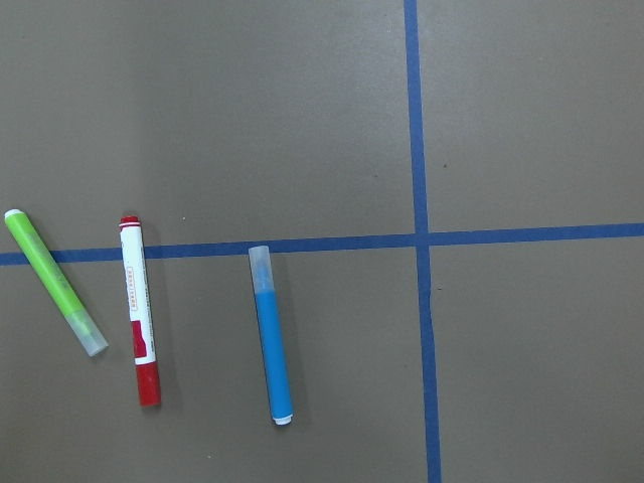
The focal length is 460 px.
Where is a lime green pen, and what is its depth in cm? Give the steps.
Position in the image: (52, 277)
Opposite edges: (9, 210), (99, 351)
Span in the image = sqrt((99 - 9)^2 + (351 - 210)^2) = 167 px
Physical span ≈ 13.2 cm
Depth = focal length * physical span / span in the image = 460 * 13.2 / 167 = 36.4 cm
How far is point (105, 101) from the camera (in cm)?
38.1
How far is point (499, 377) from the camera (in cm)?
34.9
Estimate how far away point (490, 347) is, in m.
0.35
